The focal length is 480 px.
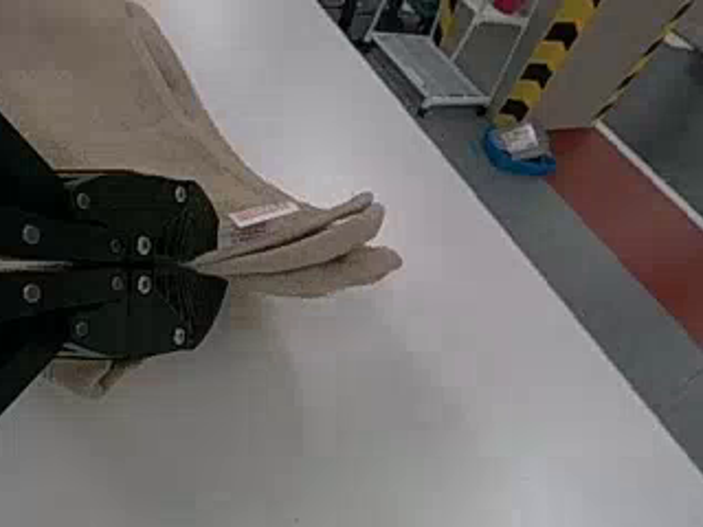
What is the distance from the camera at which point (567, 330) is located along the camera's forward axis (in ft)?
1.21

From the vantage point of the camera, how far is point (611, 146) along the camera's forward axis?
8.617 feet

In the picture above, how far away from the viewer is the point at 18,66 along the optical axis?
0.33m

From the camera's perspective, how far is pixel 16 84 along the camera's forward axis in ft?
1.05

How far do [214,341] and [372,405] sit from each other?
9.8cm

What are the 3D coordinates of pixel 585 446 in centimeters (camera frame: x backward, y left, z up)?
(-30.4, -15.5, -12.2)

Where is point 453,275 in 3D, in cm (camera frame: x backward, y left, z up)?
(-36.9, -8.0, -0.9)

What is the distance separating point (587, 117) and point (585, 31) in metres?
0.71

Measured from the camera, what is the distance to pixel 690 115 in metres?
3.46

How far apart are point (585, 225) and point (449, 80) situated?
0.94 metres

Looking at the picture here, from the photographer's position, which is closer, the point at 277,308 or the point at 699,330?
the point at 277,308

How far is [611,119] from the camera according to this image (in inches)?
113.80

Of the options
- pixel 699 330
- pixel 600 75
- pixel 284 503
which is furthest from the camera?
pixel 600 75

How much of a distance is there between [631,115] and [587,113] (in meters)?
0.80

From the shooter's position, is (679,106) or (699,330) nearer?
(699,330)

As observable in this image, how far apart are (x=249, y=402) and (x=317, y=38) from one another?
43.1cm

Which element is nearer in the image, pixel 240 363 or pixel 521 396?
pixel 240 363

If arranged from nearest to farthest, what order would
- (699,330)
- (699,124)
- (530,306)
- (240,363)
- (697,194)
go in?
(240,363) < (530,306) < (699,330) < (697,194) < (699,124)

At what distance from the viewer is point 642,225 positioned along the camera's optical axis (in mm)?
2162

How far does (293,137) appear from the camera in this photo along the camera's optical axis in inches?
16.31

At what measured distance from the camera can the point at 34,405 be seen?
0.762 feet

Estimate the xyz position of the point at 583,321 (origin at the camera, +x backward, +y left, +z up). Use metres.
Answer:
(-1.606, -0.809, -0.203)

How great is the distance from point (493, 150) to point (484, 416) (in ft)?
6.33
